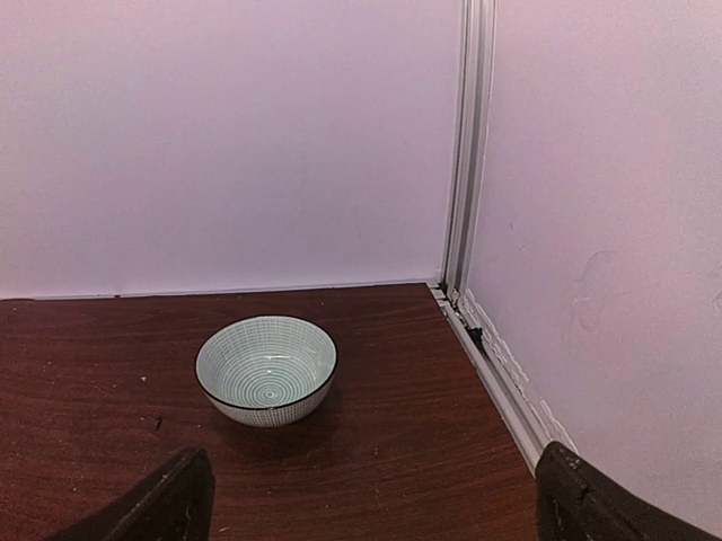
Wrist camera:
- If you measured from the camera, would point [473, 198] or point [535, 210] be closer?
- point [535, 210]
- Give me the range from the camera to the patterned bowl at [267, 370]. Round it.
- 12 in
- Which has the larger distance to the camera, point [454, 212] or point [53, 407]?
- point [454, 212]
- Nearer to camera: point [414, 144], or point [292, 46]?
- point [292, 46]
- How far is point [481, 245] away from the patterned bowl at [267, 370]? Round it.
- 12 in
